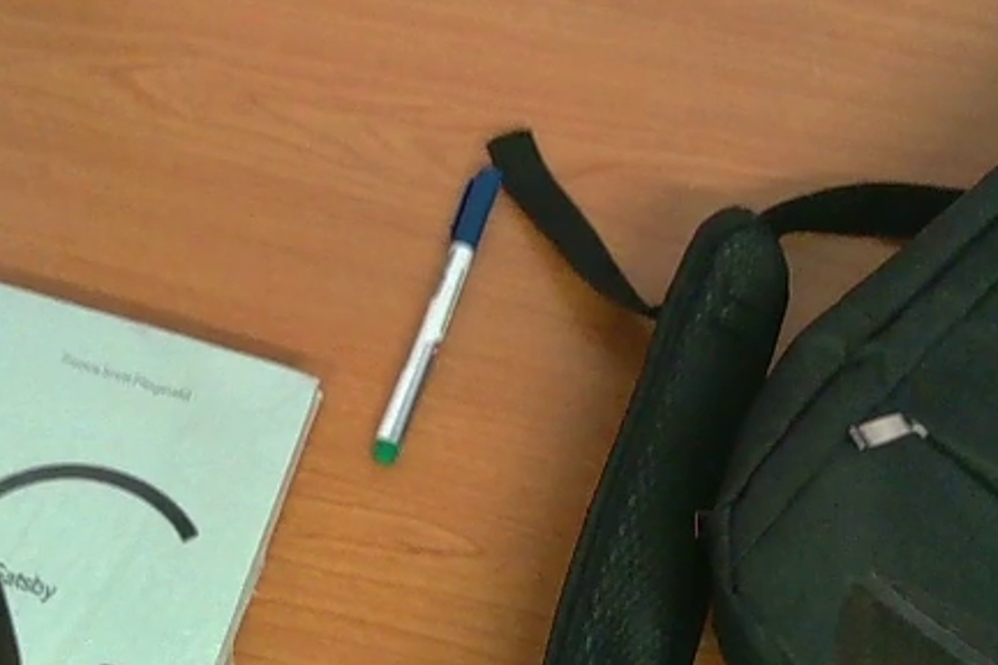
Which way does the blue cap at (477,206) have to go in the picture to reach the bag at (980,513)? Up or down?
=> down
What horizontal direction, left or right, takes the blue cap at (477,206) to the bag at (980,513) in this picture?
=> right
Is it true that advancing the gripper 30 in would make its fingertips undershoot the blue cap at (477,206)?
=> No.
